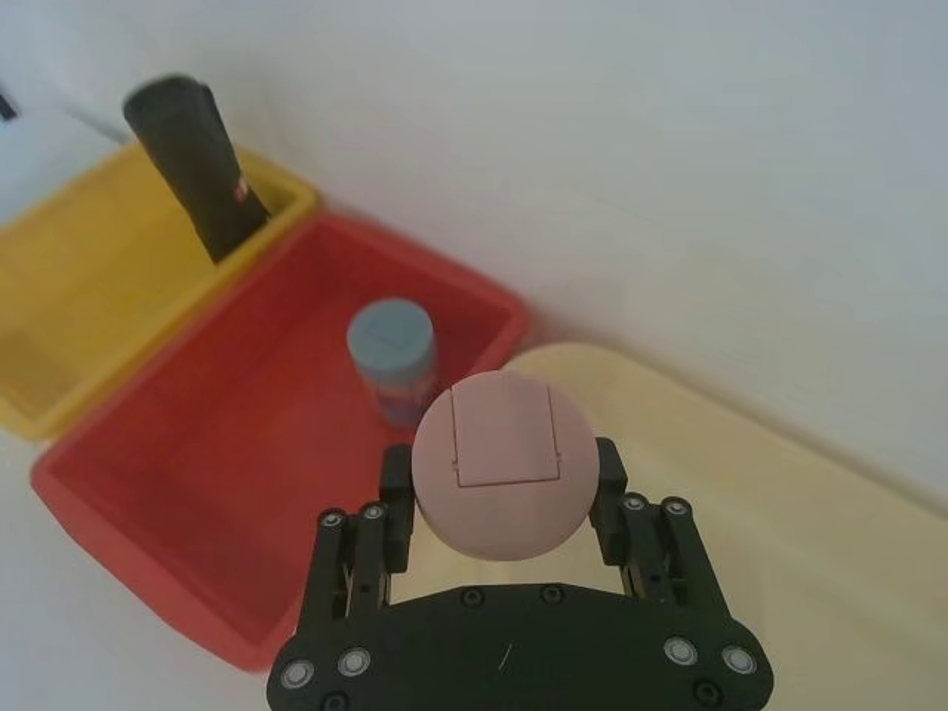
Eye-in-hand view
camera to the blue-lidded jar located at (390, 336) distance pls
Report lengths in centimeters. 32.8 centimeters
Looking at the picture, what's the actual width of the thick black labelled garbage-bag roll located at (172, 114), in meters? 0.045 meters
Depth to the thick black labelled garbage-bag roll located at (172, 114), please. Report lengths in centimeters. 32.7 centimeters
